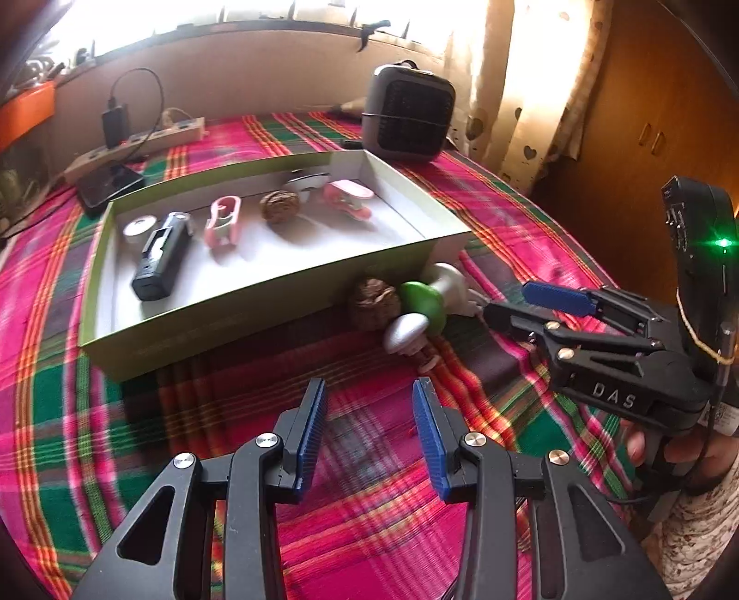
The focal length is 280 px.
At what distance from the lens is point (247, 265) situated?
17.0cm

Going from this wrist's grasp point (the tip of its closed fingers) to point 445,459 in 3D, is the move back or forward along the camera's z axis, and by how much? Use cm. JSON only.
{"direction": "back", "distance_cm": 5.9}

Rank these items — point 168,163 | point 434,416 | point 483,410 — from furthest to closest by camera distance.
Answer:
point 168,163 → point 483,410 → point 434,416

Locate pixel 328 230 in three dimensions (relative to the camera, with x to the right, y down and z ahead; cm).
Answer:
(-3.2, -6.3, 20.9)

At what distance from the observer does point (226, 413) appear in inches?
4.45

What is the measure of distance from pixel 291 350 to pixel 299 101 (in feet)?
1.91

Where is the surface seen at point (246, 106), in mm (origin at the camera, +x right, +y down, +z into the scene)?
(-247, -416, 421)

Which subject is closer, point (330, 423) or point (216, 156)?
point (330, 423)

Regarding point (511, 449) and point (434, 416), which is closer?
point (434, 416)

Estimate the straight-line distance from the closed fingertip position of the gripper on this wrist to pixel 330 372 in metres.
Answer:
0.02

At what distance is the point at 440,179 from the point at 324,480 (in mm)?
353

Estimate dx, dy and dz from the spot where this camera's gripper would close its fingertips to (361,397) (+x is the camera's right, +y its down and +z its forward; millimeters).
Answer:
(-4, 5, 3)

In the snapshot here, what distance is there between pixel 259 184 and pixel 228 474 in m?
0.23

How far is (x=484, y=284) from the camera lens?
0.689ft

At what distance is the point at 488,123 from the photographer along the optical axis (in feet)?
1.43

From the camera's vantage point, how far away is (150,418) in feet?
0.33

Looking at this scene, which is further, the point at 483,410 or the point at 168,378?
the point at 483,410

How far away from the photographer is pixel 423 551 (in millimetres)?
89

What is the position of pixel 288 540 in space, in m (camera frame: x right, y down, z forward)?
(-0.033, 0.091, 0.084)

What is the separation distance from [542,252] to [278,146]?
35.2 cm

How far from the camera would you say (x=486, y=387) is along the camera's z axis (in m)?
0.15

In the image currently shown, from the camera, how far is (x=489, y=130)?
45.0 cm

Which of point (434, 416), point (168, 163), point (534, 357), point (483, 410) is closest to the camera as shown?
point (434, 416)

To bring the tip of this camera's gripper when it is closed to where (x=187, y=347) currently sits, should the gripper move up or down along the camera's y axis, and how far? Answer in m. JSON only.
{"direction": "up", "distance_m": 0.019}

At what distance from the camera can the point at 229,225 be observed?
0.17 m

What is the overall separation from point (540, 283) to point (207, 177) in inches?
10.65

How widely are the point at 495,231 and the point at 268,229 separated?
22.3cm
